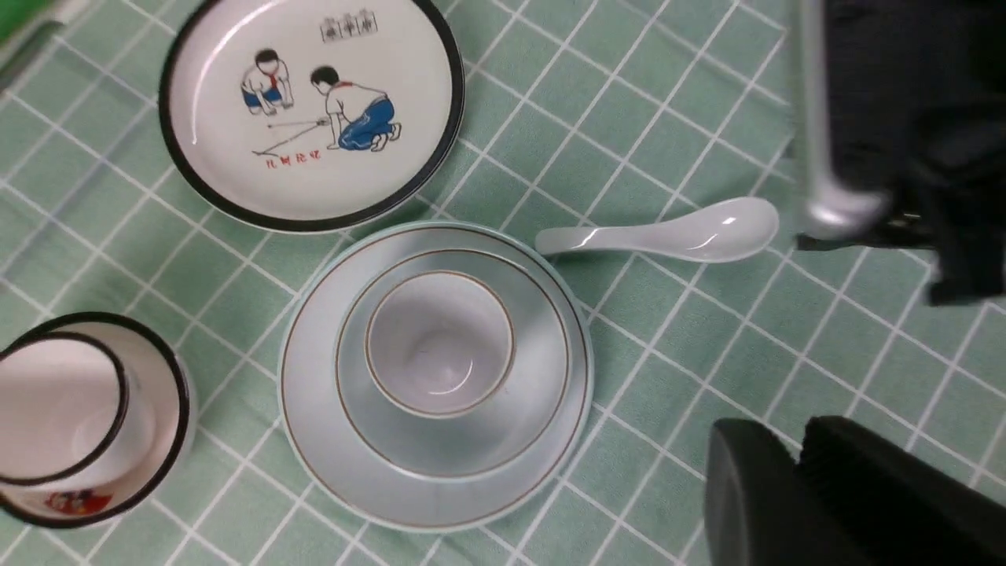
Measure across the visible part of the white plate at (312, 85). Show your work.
Actual span ≈ 18.2 cm
Edges: (161, 115), (460, 115)
Apparent span = 460 − 161 = 299 px
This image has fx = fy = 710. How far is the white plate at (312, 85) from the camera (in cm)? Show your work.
Depth = focal length × actual span ÷ apparent span = 710 × 18.2 ÷ 299 = 43.2 cm
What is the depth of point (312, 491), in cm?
40.8
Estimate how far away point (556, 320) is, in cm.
41.6
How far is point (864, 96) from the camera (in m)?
0.21
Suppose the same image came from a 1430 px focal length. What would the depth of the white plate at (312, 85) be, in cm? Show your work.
Depth = focal length × actual span ÷ apparent span = 1430 × 18.2 ÷ 299 = 87.0 cm
